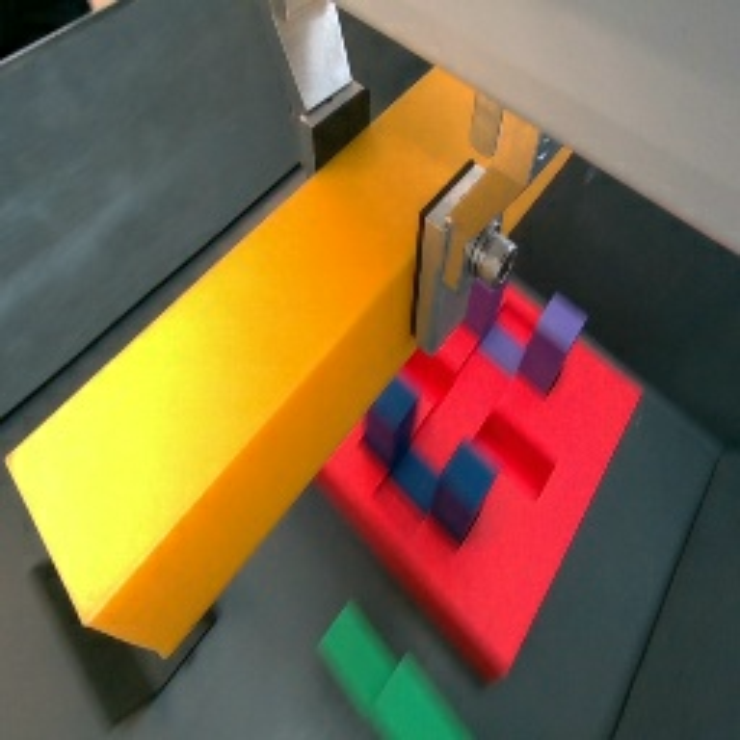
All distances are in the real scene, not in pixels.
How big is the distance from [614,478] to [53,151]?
1.977 feet

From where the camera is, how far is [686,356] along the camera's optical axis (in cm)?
42.7

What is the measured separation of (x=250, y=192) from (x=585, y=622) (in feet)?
1.653

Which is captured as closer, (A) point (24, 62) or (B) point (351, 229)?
(B) point (351, 229)

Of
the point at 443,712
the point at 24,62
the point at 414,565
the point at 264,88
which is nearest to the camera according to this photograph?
the point at 443,712

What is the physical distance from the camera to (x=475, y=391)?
414 mm

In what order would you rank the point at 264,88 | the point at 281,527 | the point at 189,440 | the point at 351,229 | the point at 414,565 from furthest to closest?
the point at 264,88 → the point at 281,527 → the point at 414,565 → the point at 351,229 → the point at 189,440

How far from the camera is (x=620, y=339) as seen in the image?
0.469 metres

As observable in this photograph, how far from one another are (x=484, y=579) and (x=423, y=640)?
0.073 metres

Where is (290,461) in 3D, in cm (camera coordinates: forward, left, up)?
(12.0, 1.9, -1.8)

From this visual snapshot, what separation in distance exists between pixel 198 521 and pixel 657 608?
16.74 inches

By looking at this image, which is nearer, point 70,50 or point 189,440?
point 189,440

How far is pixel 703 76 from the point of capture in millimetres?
51

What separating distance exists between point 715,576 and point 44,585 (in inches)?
20.58

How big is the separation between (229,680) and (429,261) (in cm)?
33.6

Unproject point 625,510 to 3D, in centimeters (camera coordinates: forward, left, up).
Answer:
(41.6, -24.6, -9.8)

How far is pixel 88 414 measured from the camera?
10.3 cm

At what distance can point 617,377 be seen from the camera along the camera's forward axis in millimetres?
411

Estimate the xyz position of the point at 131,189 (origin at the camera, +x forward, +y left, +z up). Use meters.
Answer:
(0.491, 0.253, 0.149)

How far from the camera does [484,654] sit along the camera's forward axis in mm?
323

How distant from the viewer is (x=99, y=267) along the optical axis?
48.0 cm

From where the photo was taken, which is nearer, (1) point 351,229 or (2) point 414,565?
(1) point 351,229

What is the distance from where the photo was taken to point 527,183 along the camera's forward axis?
0.108m
